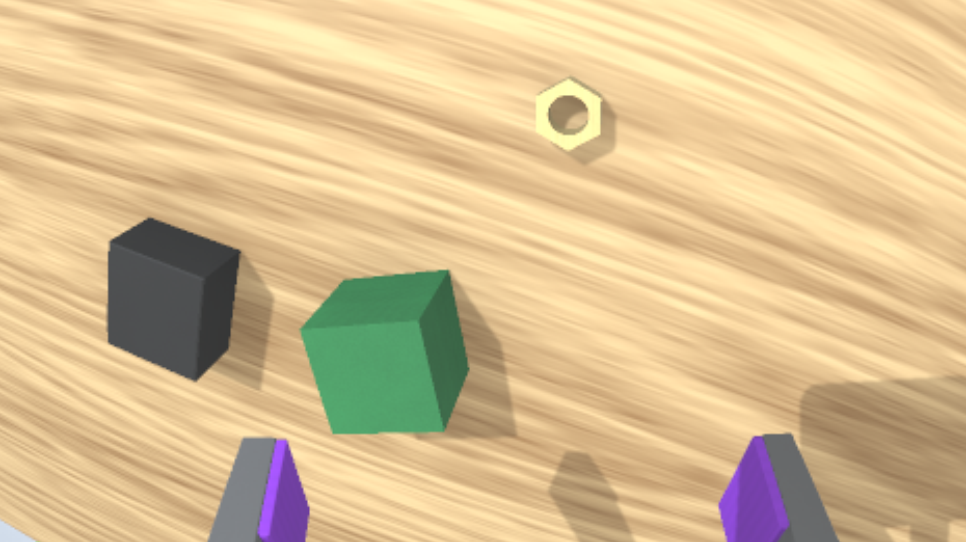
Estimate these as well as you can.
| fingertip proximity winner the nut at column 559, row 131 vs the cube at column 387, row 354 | The cube. |
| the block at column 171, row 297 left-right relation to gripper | Left. |
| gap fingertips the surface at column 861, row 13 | 14.2 centimeters. |
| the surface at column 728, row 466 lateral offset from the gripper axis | Right 7.4 centimeters. |
